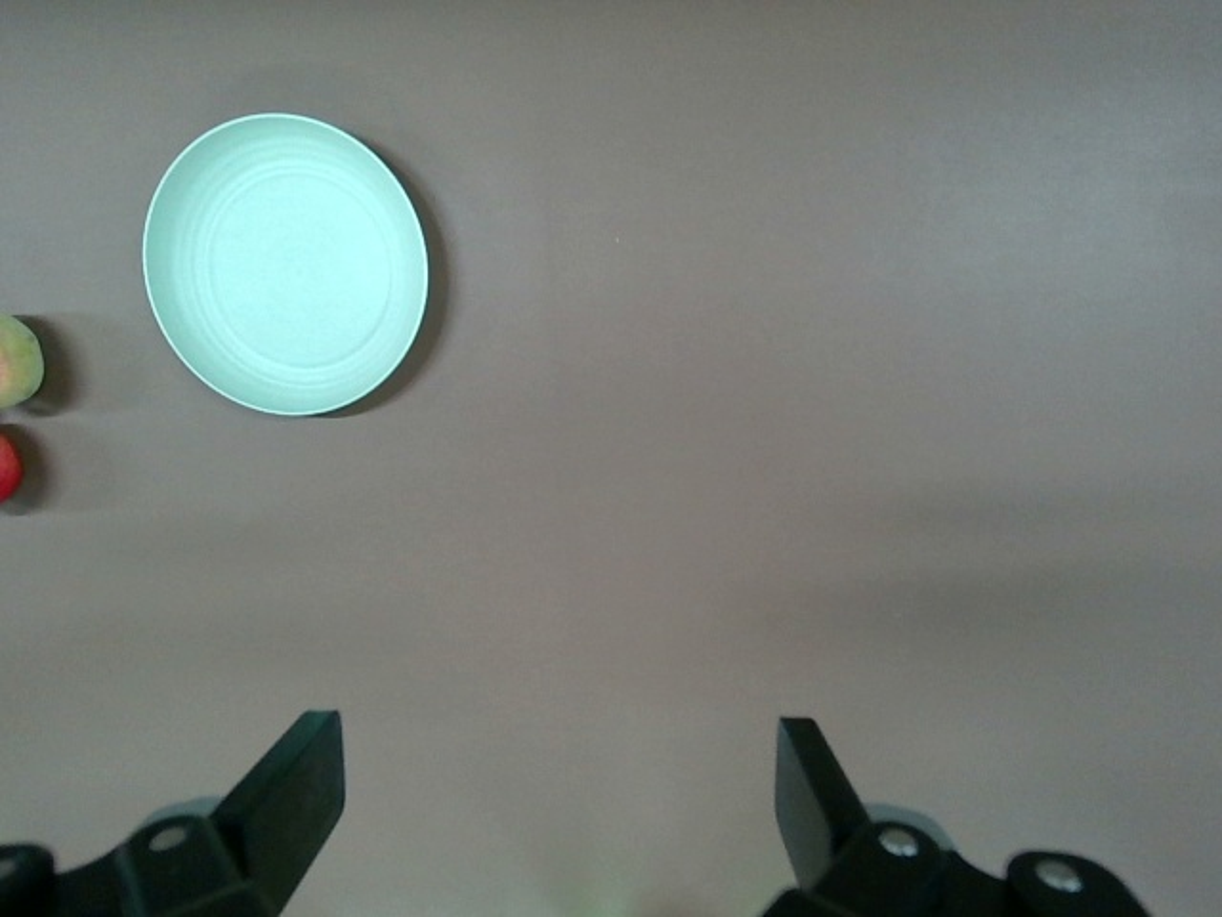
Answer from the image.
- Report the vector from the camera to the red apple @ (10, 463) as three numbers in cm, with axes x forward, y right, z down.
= [60.7, -50.2, 0.1]
